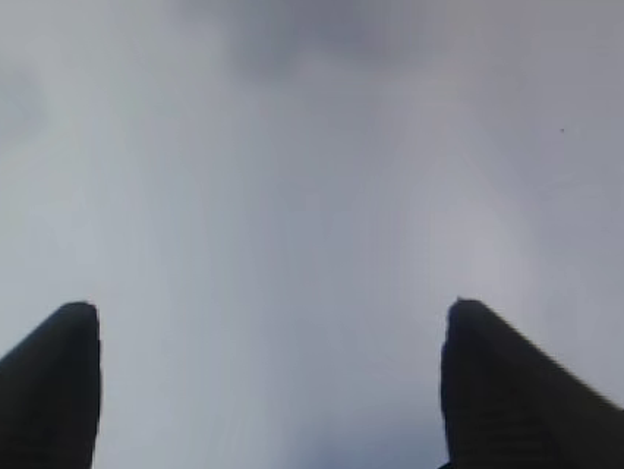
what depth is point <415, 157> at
approximately 29.3cm

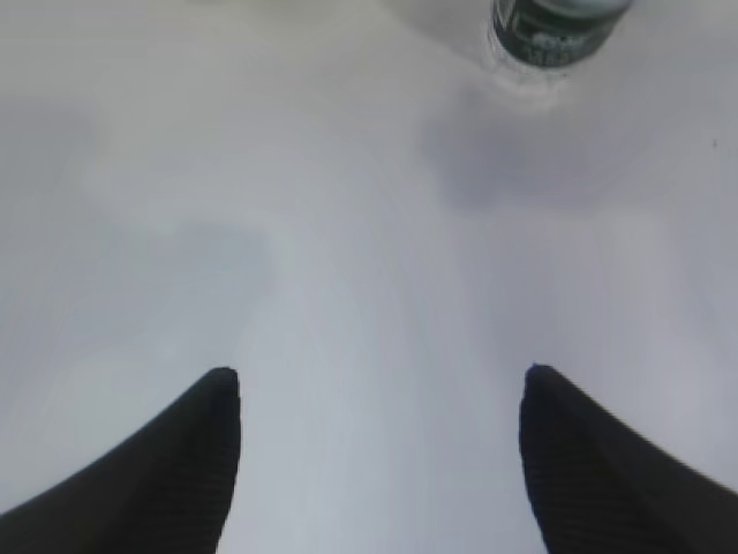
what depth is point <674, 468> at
approximately 8.1cm

